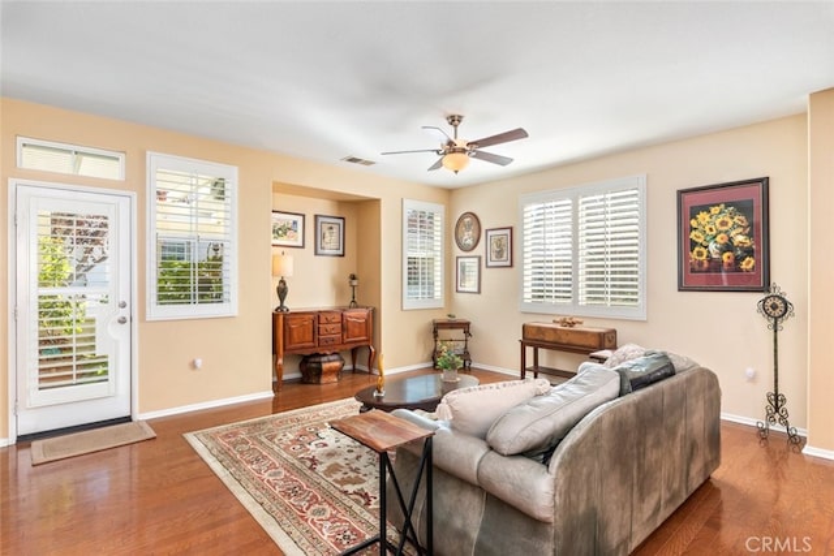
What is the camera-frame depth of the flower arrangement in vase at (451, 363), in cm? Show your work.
Edge pixels: (447, 344), (447, 382)
Real size across the line of sight ≈ 33.2 cm
Size in the image = 382 - 344 = 38 px
Focal length ≈ 430 px
Distance = focal length · real size / size in the image = 430 · 33.2 / 38 = 375.7 cm
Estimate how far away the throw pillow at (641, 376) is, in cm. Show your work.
Edge pixels: (619, 381), (672, 360)
Real size across the line of sight ≈ 30.1 cm
Size in the image = √((672 - 619)² + (381 - 360)²) = 57 px
Distance = focal length · real size / size in the image = 430 · 30.1 / 57 = 227.1 cm
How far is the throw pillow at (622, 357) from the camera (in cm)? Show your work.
Edge pixels: (603, 364), (641, 345)
Real size across the line of sight ≈ 26.3 cm
Size in the image = √((641 - 603)² + (364 - 345)²) = 42 px
Distance = focal length · real size / size in the image = 430 · 26.3 / 42 = 269.3 cm
